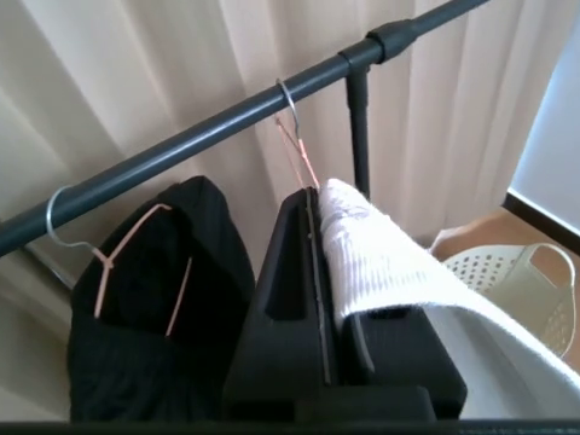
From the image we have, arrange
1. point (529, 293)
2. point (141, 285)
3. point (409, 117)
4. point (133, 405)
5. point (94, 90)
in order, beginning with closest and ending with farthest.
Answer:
point (133, 405) → point (141, 285) → point (94, 90) → point (409, 117) → point (529, 293)

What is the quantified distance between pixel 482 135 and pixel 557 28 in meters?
0.33

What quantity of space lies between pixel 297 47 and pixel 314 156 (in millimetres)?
245

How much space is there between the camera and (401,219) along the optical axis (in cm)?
124.0

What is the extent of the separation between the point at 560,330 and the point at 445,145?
59.5cm

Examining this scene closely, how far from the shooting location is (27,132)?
54.6 centimetres

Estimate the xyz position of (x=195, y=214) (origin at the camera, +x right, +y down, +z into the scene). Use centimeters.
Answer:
(-12.6, -0.5, 52.7)

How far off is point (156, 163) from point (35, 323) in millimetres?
570

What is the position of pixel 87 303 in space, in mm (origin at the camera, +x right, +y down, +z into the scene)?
(-192, 82, 375)

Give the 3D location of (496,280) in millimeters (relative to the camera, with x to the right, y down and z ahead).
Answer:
(668, 205, 1280)

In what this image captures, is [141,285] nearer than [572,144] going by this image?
Yes

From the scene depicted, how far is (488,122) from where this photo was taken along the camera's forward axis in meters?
1.19

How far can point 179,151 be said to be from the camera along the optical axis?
335mm

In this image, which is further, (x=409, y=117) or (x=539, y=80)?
(x=539, y=80)

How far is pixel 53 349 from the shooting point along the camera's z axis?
768 millimetres

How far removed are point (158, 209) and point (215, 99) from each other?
260 mm

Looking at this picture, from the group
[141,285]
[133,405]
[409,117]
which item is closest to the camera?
[133,405]

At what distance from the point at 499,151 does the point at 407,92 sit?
0.63 metres

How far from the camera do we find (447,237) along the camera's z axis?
5.109 feet

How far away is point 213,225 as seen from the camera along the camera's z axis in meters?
0.56

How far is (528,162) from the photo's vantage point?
57.06 inches

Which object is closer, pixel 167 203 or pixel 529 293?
pixel 167 203

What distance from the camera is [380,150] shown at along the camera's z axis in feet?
3.23
